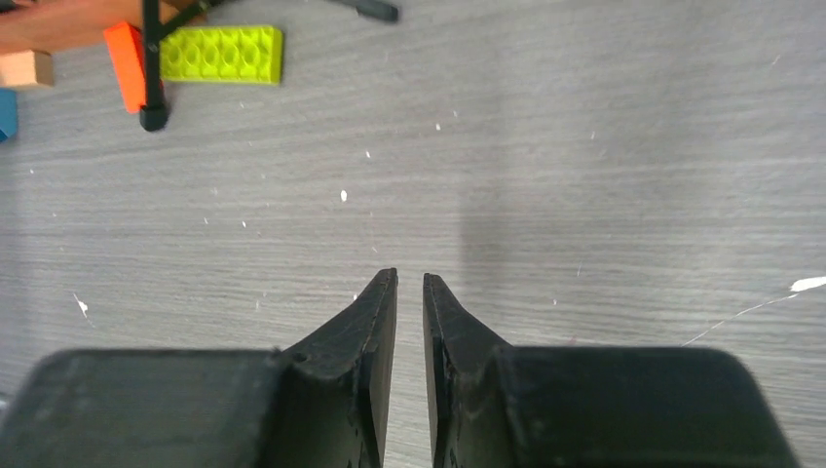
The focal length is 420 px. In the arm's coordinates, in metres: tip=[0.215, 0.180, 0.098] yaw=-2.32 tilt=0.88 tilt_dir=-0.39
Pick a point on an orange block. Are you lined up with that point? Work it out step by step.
Orange block: at (122, 34)
Where the gripper would land if lowered vertically: (473, 255)
Offset right in the image: about -0.238 m
Offset up in the image: about 0.141 m
Image right, in the arm's axes = (cos(yaw), sin(yaw)) = (cos(-2.32), sin(-2.32)) = (-0.681, -0.732)
Image up, in the arm's axes = (-sin(yaw), cos(yaw)) = (0.732, -0.681)
Move = offset right * image right + offset up * image up = -0.238 * (-0.681, -0.732) + 0.141 * (0.732, -0.681) = (0.265, 0.078) m
New position = tip + move = (0.215, 0.180) + (0.265, 0.078) = (0.480, 0.258) m
Length of the move = sqrt(0.265^2 + 0.078^2) = 0.276 m
Lined up (within 0.02 m)? 0.276 >= 0.02, so no
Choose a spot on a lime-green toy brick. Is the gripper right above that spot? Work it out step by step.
Lime-green toy brick: at (222, 54)
Where the gripper would land if lowered vertically: (473, 255)
Offset right in the image: about -0.162 m
Offset up in the image: about 0.123 m
Image right, in the arm's axes = (cos(yaw), sin(yaw)) = (cos(-2.32), sin(-2.32)) = (-0.681, -0.732)
Image up, in the arm's axes = (-sin(yaw), cos(yaw)) = (0.732, -0.681)
Move = offset right * image right + offset up * image up = -0.162 * (-0.681, -0.732) + 0.123 * (0.732, -0.681) = (0.200, 0.035) m
New position = tip + move = (0.215, 0.180) + (0.200, 0.035) = (0.415, 0.215) m
Length of the move = sqrt(0.200^2 + 0.035^2) = 0.203 m
Lined up (within 0.02 m)? 0.203 >= 0.02, so no
